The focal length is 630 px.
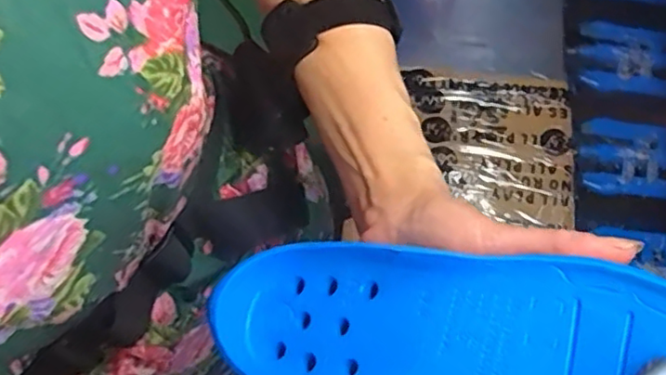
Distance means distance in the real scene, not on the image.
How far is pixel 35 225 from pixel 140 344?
161mm

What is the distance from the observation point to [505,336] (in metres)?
0.248

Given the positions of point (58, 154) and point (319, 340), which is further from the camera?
point (319, 340)

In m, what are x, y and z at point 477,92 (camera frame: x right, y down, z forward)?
(0.166, -0.107, 0.700)

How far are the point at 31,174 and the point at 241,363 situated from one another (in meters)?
0.117

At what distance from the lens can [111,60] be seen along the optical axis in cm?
22.8

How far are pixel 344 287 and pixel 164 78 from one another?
0.382 feet

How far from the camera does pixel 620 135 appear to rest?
694 mm

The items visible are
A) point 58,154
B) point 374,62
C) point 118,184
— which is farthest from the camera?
point 374,62

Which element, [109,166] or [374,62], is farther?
[374,62]

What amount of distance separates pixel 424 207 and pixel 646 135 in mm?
508

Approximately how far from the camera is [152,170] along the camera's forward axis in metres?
0.261

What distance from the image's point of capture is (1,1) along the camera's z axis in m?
0.199

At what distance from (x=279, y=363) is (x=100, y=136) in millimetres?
126

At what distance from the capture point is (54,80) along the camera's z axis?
216mm

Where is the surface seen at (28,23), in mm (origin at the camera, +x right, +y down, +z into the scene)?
(-85, -47, 206)

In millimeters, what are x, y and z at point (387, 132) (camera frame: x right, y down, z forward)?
(30, -29, 331)

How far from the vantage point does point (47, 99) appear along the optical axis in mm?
217

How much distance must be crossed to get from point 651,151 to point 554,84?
5.47 inches

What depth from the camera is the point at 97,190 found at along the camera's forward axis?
0.246 metres

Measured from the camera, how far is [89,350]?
1.191 ft

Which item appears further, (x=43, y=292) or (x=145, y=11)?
(x=43, y=292)

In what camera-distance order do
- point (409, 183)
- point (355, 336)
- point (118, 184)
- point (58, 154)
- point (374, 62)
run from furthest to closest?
point (374, 62) → point (409, 183) → point (355, 336) → point (118, 184) → point (58, 154)
